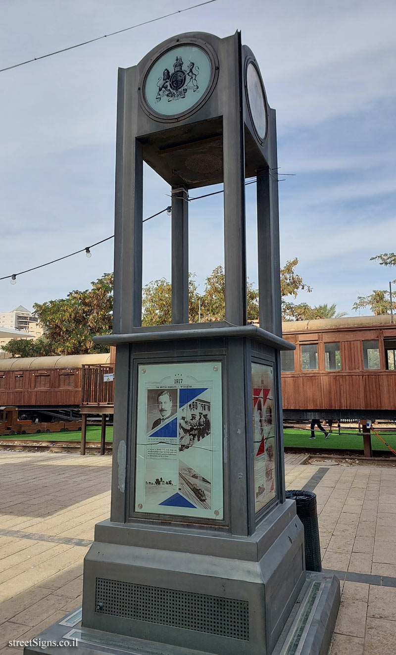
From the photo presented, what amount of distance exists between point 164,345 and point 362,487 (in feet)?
21.8

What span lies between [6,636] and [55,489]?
5.48 meters

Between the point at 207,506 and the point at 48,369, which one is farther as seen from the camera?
the point at 48,369

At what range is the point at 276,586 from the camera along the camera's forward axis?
2.59 m

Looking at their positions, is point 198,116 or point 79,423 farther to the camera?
point 79,423

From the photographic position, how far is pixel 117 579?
2.68m

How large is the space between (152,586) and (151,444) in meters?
0.81

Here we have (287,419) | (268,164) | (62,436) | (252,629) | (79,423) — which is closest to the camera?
(252,629)

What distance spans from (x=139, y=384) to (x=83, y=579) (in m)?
1.23

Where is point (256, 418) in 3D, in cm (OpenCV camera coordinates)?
(39, 60, 298)

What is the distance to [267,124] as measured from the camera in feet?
12.5

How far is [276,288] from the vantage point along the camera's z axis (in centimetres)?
371

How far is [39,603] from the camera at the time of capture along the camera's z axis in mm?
3582

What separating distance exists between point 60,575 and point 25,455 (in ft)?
31.9

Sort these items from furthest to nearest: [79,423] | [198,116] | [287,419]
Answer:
[79,423] → [287,419] → [198,116]

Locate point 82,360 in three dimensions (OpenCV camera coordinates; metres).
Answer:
(-5.13, 1.46, 19.95)

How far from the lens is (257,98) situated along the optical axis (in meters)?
3.50

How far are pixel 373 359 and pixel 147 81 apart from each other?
32.7ft

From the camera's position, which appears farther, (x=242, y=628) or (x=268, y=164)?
(x=268, y=164)

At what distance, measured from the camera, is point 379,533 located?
5359 mm

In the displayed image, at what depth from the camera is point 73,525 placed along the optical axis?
5883mm

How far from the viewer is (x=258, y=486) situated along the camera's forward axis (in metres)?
2.92

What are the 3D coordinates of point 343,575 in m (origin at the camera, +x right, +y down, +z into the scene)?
(1.35, 2.29, 4.14)
